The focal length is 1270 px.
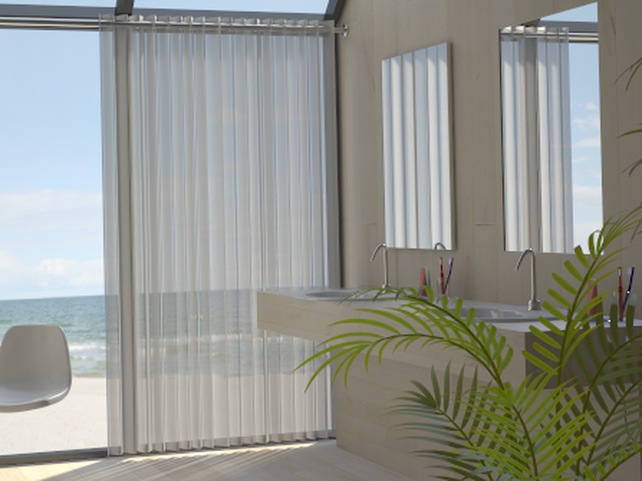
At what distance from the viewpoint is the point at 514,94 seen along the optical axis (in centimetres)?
491

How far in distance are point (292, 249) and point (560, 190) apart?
6.38ft

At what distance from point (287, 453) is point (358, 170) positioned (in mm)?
1412

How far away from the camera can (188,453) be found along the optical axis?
242 inches

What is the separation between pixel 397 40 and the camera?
19.1ft

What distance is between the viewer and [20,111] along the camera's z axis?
1581cm

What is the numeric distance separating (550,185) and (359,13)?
1862 millimetres

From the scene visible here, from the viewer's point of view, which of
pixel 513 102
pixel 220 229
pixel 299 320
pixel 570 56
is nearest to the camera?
pixel 570 56

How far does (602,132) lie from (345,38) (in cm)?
224

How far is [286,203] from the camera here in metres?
6.23

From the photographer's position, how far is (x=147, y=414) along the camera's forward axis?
598 cm

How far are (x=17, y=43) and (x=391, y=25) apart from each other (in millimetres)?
10849

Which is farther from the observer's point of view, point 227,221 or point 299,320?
point 227,221

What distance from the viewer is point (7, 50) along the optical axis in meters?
15.8

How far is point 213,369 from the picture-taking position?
242 inches

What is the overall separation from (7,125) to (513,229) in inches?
467

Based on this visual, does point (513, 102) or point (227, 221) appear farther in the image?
point (227, 221)

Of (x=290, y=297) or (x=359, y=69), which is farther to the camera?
(x=359, y=69)

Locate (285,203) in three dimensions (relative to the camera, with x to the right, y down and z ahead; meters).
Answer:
(-0.18, -0.18, 6.24)

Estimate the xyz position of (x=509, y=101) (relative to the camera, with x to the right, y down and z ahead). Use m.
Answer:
(0.72, -0.54, 4.95)

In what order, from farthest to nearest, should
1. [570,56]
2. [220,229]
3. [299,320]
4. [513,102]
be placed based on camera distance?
[220,229] → [299,320] → [513,102] → [570,56]

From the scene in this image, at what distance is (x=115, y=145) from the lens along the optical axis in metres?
5.91

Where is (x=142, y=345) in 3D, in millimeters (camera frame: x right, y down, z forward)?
(-840, 495, 5972)
